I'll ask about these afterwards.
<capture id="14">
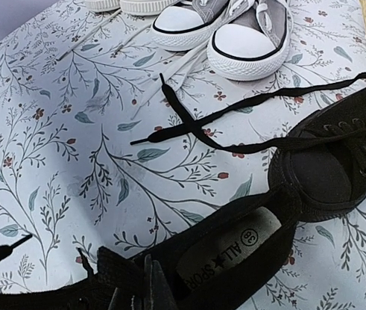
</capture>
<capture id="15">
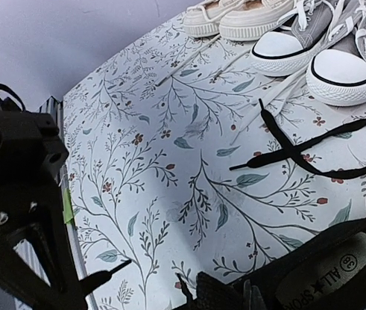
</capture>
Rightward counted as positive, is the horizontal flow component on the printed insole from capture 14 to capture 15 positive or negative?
positive
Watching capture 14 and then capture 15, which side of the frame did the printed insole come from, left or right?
left
